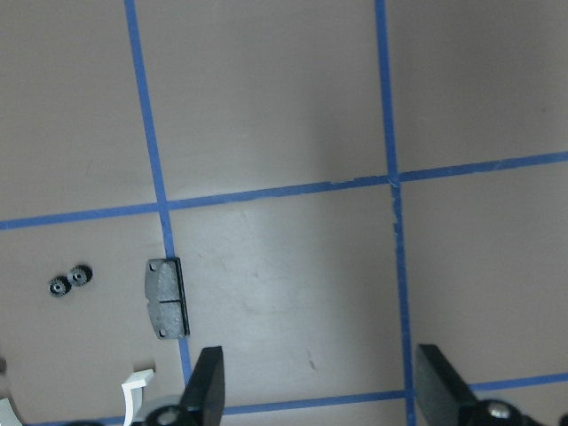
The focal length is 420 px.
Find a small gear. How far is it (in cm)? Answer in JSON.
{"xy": [80, 275], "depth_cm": 45.6}
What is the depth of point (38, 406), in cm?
49.0
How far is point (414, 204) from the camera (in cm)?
43.6
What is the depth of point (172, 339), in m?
0.471
